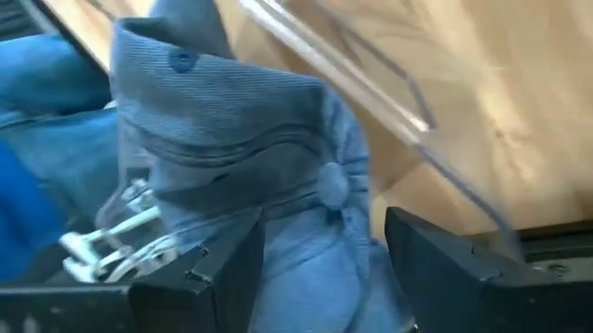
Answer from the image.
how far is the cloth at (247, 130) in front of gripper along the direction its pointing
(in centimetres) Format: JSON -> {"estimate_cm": 3.1}
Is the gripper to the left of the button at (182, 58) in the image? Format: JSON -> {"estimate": false}
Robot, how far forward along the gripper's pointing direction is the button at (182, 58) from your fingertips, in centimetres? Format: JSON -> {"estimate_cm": 2.8}
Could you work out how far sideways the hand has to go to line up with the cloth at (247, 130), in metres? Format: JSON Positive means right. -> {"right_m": -0.034}
